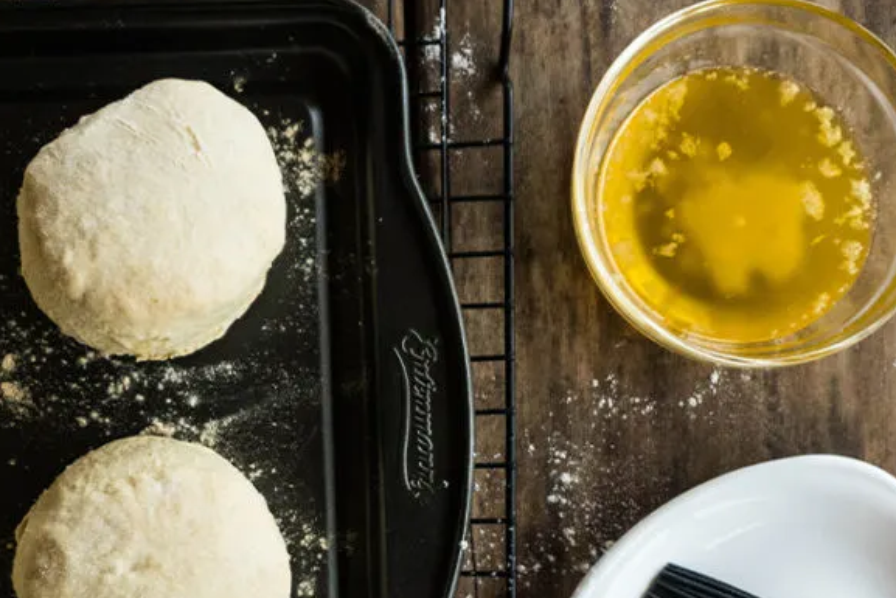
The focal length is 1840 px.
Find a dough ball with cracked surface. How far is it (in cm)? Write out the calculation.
Location: (154, 219)
Edge pixels: (65, 331), (246, 109)
Span in the image = sqrt((246 - 65)**2 + (331 - 109)**2) = 286 px
Real span ~ 7.8 cm
Distance from the camera = focal length * real span / span in the image = 1840 * 7.8 / 286 = 50.2 cm
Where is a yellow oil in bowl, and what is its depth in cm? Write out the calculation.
Location: (736, 204)
Edge pixels: (640, 103), (831, 306)
Span in the image = sqrt((831 - 640)**2 + (306 - 103)**2) = 279 px
Real span ~ 8.1 cm
Distance from the camera = focal length * real span / span in the image = 1840 * 8.1 / 279 = 53.4 cm
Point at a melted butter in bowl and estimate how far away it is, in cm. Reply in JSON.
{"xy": [757, 180], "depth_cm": 53.3}
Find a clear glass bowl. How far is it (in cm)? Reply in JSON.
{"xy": [836, 86], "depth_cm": 54.2}
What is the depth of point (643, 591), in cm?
53.0
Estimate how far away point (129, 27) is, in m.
0.514
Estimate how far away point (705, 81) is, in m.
0.538
